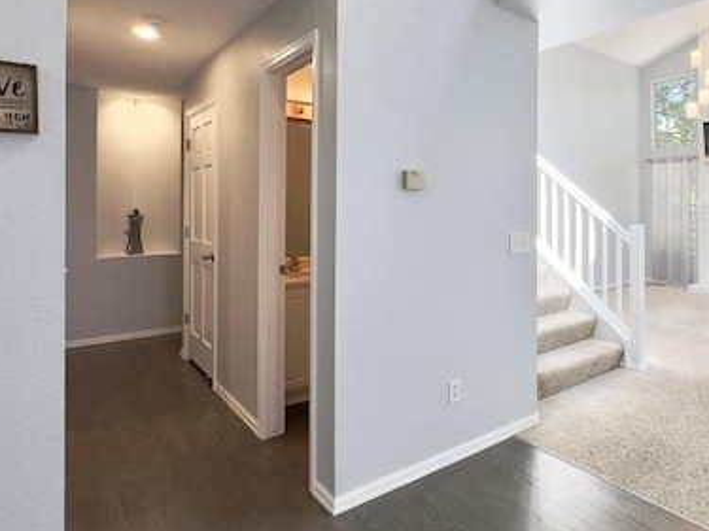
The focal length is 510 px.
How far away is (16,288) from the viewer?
175cm

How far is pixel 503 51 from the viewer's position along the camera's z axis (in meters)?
2.57

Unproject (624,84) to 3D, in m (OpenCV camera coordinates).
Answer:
(4.48, -3.00, 7.58)

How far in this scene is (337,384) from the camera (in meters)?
2.33

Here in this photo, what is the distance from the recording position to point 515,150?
2.67m

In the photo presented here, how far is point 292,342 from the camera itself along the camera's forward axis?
3.66 metres

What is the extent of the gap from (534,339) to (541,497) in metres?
0.88

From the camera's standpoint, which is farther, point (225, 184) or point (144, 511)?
point (225, 184)

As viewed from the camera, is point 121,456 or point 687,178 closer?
point 121,456

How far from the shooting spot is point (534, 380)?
297cm

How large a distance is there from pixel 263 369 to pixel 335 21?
6.42ft

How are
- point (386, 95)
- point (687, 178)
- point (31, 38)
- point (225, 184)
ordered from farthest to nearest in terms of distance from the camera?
point (687, 178), point (225, 184), point (386, 95), point (31, 38)

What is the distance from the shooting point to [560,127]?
22.3ft

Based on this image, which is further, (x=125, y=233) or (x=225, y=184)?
(x=125, y=233)

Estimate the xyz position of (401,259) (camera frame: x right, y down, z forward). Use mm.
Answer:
(237, -35, 2399)

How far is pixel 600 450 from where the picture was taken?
2.65 meters

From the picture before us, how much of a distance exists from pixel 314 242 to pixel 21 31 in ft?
4.13

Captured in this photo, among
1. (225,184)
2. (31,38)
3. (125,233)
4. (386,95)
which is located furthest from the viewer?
(125,233)

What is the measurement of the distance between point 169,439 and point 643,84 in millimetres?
8423

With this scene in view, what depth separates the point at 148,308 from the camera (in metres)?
5.62

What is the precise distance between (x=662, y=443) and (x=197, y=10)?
3.49 meters

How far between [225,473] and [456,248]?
1578mm

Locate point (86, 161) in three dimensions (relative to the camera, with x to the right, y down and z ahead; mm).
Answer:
(-2381, -1000, 5212)
